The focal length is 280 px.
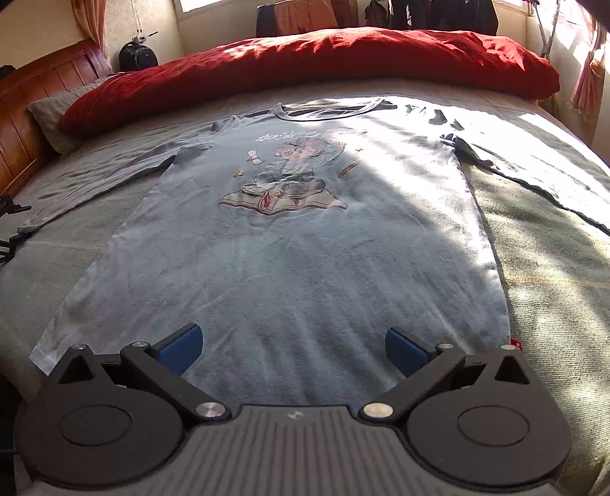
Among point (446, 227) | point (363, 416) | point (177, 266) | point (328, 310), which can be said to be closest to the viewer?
point (363, 416)

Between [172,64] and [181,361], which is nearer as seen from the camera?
[181,361]

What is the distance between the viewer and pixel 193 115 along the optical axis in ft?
2.067

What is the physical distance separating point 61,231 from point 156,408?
441 millimetres

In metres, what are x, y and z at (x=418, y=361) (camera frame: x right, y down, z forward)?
(0.047, 0.037, 0.097)

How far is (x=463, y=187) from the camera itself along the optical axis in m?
0.227

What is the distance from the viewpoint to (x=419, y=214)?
0.701 ft

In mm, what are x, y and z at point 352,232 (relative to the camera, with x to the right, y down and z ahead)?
(43, -23, 212)

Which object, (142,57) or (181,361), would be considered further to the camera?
(142,57)

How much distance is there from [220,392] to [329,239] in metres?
0.131

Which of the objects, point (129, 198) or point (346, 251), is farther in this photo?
point (129, 198)

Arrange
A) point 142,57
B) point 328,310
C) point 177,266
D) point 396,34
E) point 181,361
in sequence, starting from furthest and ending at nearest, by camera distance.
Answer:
1. point 142,57
2. point 396,34
3. point 177,266
4. point 328,310
5. point 181,361

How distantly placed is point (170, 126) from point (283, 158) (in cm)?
46.9

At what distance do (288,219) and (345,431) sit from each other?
0.200m

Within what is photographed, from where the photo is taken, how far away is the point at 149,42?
148.7cm

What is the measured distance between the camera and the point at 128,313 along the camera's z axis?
0.643 feet

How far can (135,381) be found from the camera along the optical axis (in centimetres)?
7.2

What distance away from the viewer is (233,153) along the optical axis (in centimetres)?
35.1

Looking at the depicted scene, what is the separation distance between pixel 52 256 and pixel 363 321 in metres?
0.395

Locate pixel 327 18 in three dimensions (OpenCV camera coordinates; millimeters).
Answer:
(188, -1467, 1235)

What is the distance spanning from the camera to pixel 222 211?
10.40 inches

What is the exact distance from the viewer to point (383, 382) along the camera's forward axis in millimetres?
139

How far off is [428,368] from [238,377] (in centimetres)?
11.3
